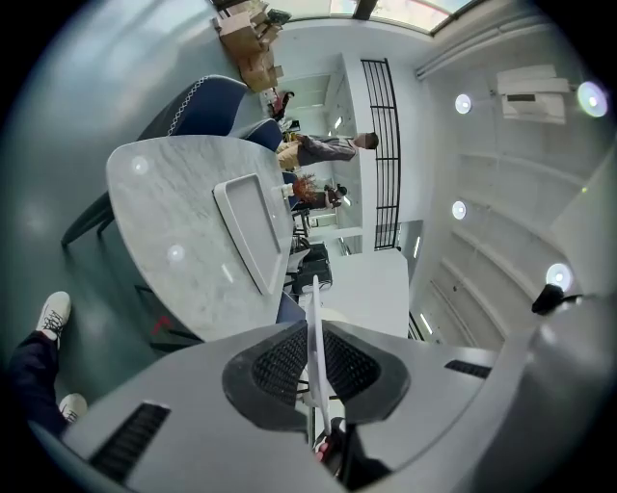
The spot at (356, 285) has a depth from the camera of 11.6 ft.
The range from the camera to the spot at (219, 258) is 0.9 ft.
The depth at the spot at (331, 275) is 11.4 ft.
The z-distance from the camera to the spot at (380, 265) is 13.0 ft.
Out of the spot at (359, 241) and the spot at (402, 266), the one further from the camera is the spot at (359, 241).
The depth of the spot at (393, 175) is 11.8 ft.
